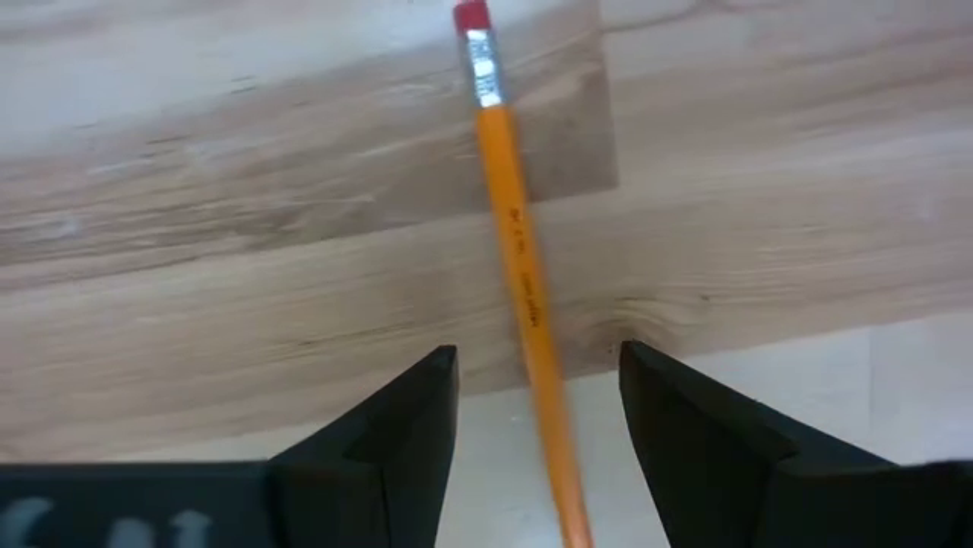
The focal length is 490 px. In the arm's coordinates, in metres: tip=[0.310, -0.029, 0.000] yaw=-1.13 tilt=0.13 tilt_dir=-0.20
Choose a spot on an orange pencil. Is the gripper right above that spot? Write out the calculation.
Orange pencil: pixel (494, 119)
Spot straight below the gripper: (533, 355)
Offset right in the picture ≈ -0.008 m
Offset up in the picture ≈ 0.053 m
Picture right, in the arm's axes = (cos(yaw), sin(yaw)) = (cos(-1.13), sin(-1.13)) = (0.427, -0.904)
Picture up, in the arm's axes = (-sin(yaw), cos(yaw)) = (0.904, 0.427)
Move = offset right × picture right + offset up × picture up = -0.008 × (0.427, -0.904) + 0.053 × (0.904, 0.427) = (0.044, 0.030) m
New position = tip + move = (0.310, -0.029) + (0.044, 0.030) = (0.354, 0.001) m
Length of the move = √(0.044² + 0.030²) = 0.053 m
Lined up (within 0.02 m)? 0.053 ≥ 0.02, so no
